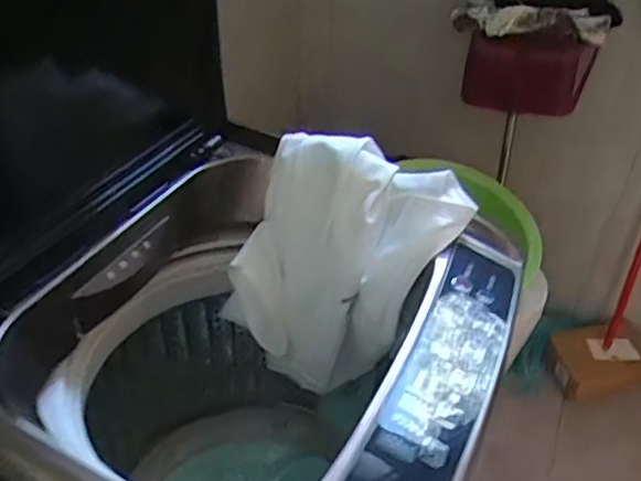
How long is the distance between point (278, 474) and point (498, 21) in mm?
1116

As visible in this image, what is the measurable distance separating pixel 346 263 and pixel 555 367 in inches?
46.01

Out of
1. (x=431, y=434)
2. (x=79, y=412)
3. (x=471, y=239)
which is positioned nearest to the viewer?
(x=431, y=434)

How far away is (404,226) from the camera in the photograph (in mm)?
797

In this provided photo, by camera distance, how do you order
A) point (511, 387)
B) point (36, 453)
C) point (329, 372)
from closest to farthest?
point (36, 453)
point (329, 372)
point (511, 387)

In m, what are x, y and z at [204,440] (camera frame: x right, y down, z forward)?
(-0.194, 0.335, 1.072)

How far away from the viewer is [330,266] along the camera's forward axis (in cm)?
82.7

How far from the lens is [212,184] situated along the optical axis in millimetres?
858

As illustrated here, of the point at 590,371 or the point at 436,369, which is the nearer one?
the point at 436,369

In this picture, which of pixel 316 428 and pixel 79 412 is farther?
pixel 316 428

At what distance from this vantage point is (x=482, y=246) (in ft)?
2.612

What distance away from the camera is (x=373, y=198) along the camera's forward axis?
80.6 cm

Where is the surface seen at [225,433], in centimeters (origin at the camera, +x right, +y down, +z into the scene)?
(-16.1, 32.6, 108.6)

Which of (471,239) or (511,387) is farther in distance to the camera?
(511,387)

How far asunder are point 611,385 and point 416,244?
1.304 metres

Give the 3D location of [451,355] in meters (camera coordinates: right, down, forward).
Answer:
(0.134, 0.118, 0.655)

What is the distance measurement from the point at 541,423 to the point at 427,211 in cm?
118.7

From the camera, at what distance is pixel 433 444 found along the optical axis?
0.572 m

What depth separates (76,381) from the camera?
0.733 m

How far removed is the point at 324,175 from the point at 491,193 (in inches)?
26.94

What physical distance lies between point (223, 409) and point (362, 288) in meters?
0.410

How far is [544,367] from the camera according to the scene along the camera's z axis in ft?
5.737

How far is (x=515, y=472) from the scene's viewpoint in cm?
170.7
